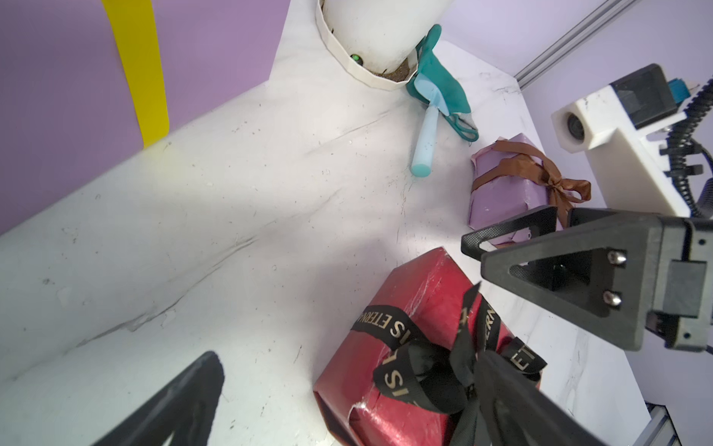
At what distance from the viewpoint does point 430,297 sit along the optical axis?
0.19 meters

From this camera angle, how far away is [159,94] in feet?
0.52

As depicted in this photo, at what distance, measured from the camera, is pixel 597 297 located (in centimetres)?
14.5

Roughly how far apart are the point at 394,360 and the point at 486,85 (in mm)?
603

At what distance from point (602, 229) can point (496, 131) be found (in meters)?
0.44

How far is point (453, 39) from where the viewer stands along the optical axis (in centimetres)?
56.6

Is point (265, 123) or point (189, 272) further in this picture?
point (265, 123)

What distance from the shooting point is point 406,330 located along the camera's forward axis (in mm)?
172

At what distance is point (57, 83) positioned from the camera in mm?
109

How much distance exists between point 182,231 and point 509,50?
0.77 m

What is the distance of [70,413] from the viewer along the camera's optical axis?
0.455 feet

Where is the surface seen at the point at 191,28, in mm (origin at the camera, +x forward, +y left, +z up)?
(143, 94, 103)

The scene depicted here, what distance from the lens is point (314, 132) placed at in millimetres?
283

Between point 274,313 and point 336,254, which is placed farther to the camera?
point 336,254

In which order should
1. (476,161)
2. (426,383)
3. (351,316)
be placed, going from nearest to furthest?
(426,383), (351,316), (476,161)

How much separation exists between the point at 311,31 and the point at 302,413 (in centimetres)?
39.3

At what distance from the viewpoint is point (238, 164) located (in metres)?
0.23

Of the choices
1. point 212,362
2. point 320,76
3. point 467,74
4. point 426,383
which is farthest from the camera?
point 467,74

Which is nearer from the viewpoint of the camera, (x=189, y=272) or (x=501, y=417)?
(x=501, y=417)

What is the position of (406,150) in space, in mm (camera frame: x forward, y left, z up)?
(353, -68, 93)

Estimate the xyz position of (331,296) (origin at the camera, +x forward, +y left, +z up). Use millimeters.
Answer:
(235, 23, -63)

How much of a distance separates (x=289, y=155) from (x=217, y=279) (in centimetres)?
12.8
